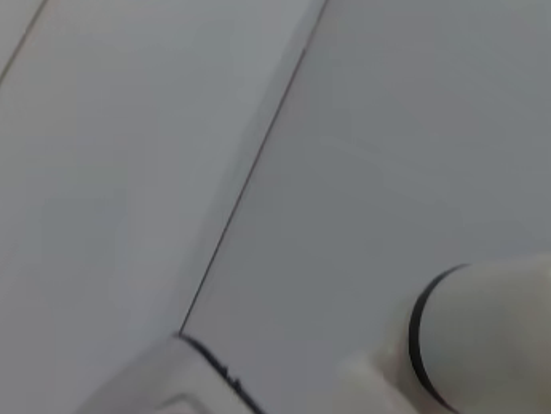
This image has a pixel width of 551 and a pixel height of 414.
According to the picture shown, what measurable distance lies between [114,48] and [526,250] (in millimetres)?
419

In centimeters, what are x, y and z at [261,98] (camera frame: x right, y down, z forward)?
(-1.5, -11.4, 102.2)

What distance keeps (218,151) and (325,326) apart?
202 mm

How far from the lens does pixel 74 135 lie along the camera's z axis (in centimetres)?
74.0

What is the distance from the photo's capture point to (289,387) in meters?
0.914

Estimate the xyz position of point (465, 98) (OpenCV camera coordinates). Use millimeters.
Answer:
(191, -110, 999)

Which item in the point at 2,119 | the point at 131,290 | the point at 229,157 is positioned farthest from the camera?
the point at 229,157

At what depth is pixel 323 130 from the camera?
3.392 ft

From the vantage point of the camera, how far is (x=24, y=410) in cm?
75.9

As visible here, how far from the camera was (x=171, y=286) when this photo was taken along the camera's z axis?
936mm

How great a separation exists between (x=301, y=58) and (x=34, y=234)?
46.0 centimetres

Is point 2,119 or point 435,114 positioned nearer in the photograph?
point 2,119

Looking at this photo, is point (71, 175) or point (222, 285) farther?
point (222, 285)

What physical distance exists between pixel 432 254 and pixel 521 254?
0.263ft

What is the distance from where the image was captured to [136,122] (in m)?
0.813

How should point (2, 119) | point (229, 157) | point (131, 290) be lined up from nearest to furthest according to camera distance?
point (2, 119) < point (131, 290) < point (229, 157)

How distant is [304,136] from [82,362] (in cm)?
35.7

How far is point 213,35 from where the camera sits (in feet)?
2.951

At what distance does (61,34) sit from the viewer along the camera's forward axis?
27.50 inches

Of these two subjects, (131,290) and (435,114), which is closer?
(131,290)

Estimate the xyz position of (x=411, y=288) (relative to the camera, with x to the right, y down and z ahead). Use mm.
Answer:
(127, 77, 924)

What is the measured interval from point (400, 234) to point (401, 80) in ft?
0.587

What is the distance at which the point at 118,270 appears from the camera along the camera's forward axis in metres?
0.842
